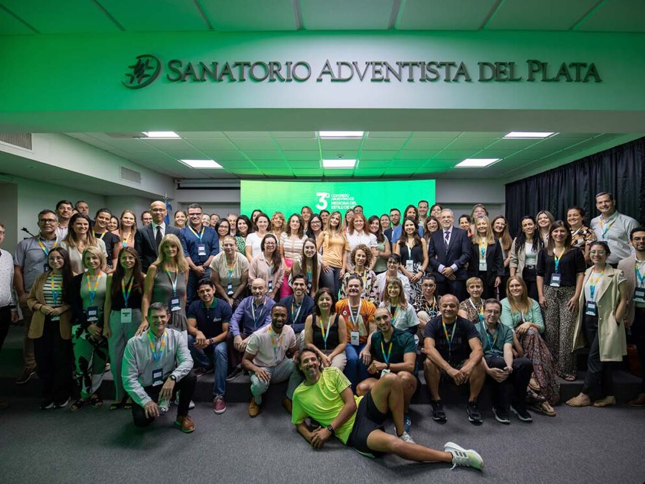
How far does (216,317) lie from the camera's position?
3403 millimetres

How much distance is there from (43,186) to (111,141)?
2.13 metres

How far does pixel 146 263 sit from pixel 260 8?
9.47 ft

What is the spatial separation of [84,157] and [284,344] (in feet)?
17.4

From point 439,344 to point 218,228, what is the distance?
3.37m

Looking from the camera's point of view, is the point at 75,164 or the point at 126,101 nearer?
the point at 126,101

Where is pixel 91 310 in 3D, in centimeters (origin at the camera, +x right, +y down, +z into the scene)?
(-213, 63, 304)

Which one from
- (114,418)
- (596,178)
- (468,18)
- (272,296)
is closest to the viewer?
(468,18)

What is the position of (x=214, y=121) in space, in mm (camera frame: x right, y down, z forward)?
(-889, -1002, 2700)

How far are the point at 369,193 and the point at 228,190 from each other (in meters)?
3.98

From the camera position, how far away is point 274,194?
8281mm

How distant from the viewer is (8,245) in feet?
19.7

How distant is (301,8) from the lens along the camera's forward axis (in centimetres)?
219

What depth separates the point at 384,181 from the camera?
27.3 ft

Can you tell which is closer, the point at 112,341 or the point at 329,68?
the point at 329,68

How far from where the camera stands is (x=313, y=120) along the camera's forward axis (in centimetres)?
269

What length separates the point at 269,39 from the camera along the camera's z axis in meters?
2.44

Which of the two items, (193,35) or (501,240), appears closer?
(193,35)

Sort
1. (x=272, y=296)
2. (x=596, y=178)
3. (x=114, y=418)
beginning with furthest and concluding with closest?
(x=596, y=178) > (x=272, y=296) > (x=114, y=418)

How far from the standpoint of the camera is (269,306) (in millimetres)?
3456

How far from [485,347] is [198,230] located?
3572 millimetres

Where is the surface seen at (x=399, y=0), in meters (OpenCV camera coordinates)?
(0.51, -1.59, 2.10)

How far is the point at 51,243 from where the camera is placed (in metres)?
3.52
